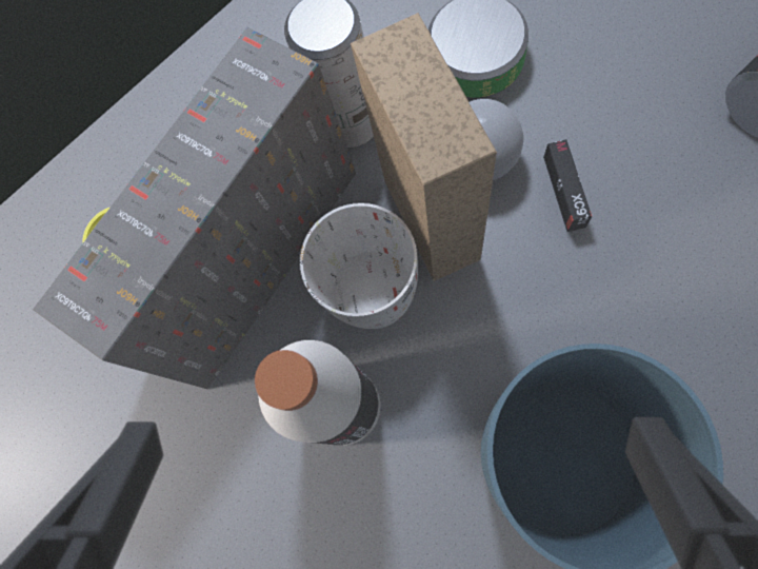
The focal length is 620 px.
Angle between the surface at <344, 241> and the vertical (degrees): 7°
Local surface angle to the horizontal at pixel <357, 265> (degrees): 0°
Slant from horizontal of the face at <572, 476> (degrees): 0°
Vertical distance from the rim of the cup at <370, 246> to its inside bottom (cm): 7.9 centimeters
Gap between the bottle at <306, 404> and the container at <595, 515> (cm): 7.7 centimeters
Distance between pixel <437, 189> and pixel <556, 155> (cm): 19.8 centimeters
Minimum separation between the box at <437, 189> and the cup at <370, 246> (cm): 0.7 centimeters
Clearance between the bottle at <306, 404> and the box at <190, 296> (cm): 7.0 centimeters
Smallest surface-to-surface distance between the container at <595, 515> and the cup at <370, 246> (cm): 9.0 centimeters
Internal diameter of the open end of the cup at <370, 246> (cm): 7.7 centimeters
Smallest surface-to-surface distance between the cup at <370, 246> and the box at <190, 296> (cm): 3.0 centimeters
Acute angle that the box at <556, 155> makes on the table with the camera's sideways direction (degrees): 78°
